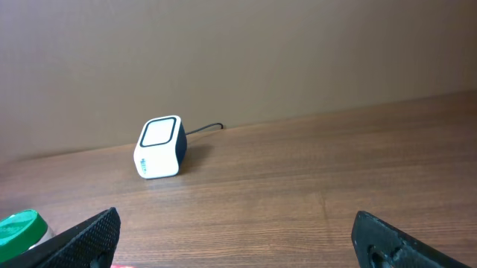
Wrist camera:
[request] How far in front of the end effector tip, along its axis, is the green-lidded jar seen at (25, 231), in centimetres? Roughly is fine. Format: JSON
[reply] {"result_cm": 14}
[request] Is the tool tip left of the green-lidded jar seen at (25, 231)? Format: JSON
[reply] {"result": false}
